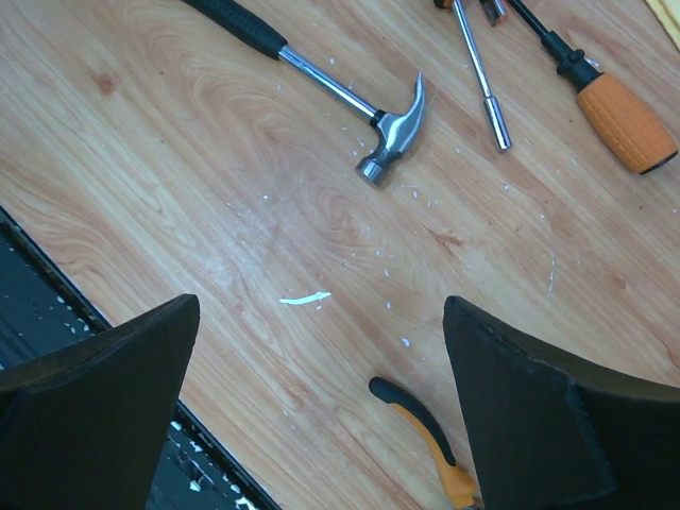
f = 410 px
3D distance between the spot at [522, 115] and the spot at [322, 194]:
14 cm
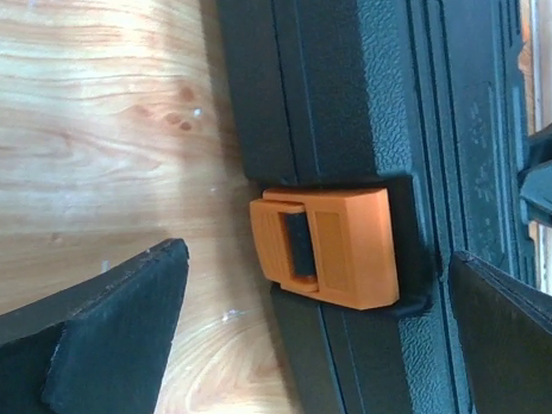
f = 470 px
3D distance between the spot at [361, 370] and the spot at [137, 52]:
13 cm
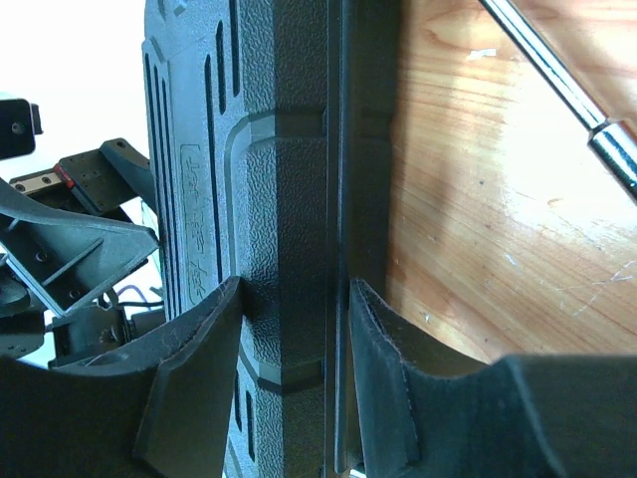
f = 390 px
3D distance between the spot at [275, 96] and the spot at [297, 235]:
4 cm
